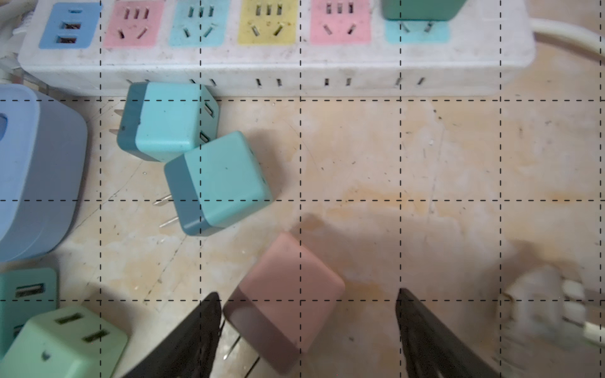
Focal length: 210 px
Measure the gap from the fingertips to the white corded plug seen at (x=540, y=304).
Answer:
10.4 centimeters
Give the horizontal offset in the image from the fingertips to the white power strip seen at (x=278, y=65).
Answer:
Left by 1.4 centimeters
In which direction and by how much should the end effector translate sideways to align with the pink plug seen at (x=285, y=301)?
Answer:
Left by 0.8 centimeters
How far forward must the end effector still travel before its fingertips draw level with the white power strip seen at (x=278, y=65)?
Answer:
7.2 centimeters
